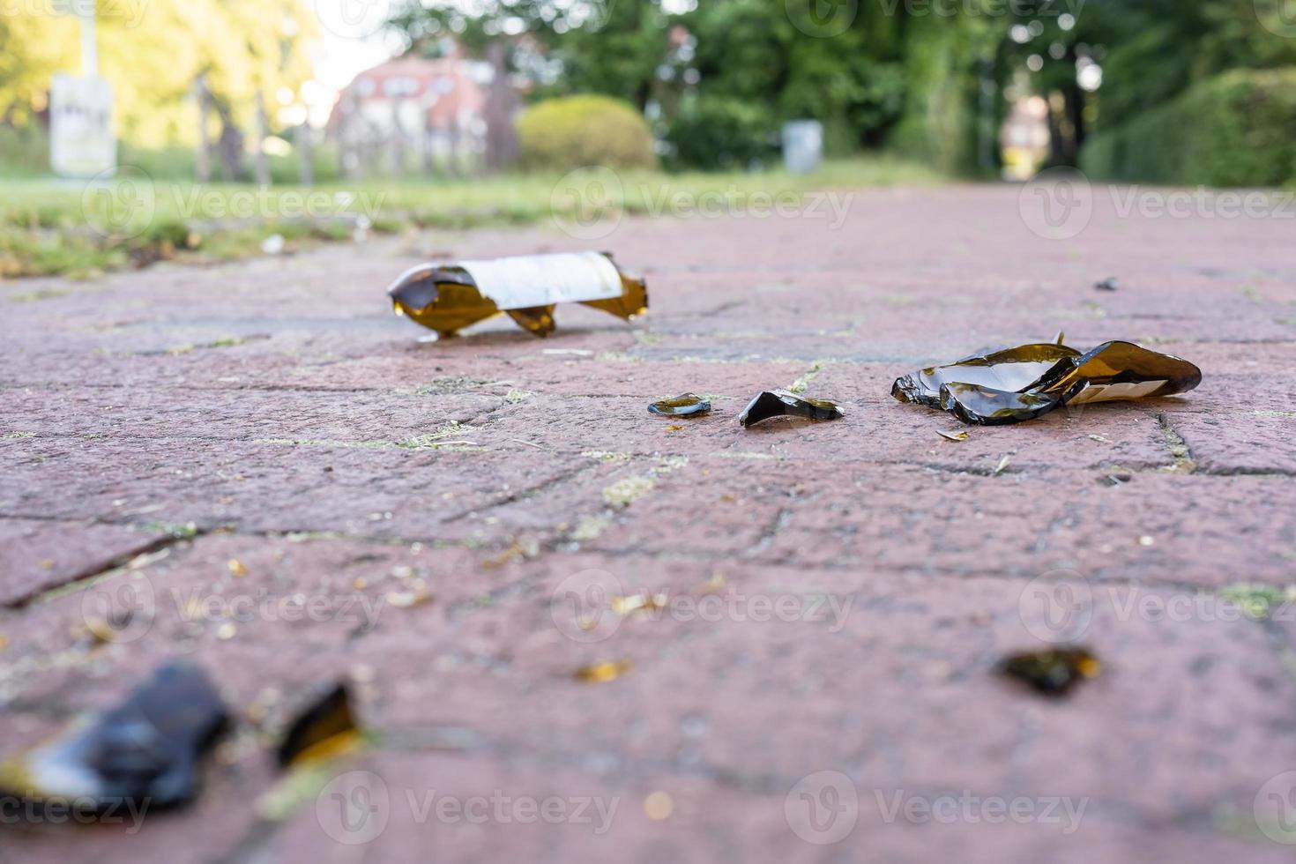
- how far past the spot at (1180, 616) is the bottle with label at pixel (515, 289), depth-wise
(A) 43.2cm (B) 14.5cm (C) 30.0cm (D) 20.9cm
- (C) 30.0cm
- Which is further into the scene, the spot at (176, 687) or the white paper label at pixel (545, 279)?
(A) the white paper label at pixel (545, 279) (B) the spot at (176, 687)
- (A) the white paper label at pixel (545, 279)
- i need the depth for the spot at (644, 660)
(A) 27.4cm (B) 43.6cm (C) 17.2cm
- (B) 43.6cm
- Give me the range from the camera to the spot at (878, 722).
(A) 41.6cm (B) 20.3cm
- (A) 41.6cm
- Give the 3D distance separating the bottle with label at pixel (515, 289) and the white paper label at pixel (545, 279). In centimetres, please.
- 1.6cm
